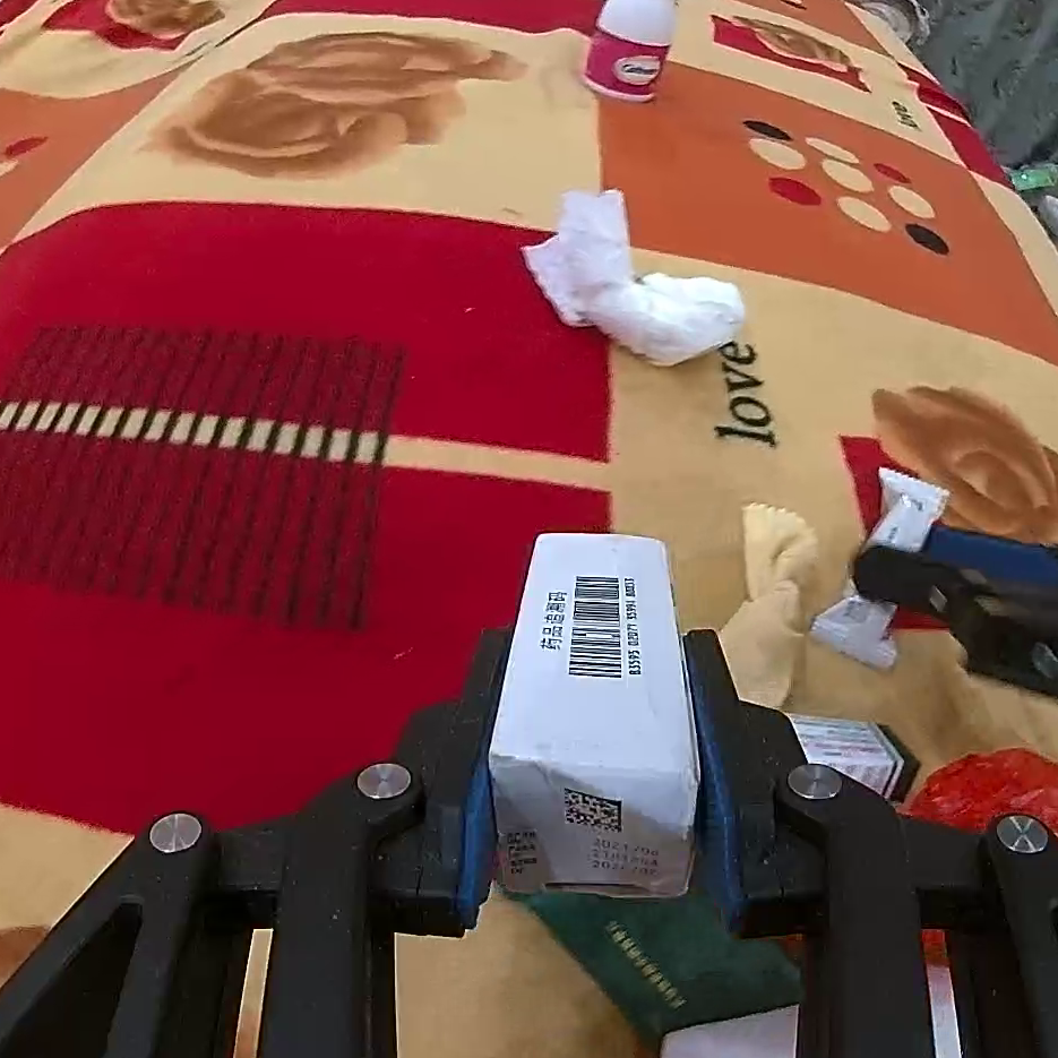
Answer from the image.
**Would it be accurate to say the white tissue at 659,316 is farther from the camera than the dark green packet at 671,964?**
yes

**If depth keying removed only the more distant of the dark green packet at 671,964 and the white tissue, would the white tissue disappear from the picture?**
yes

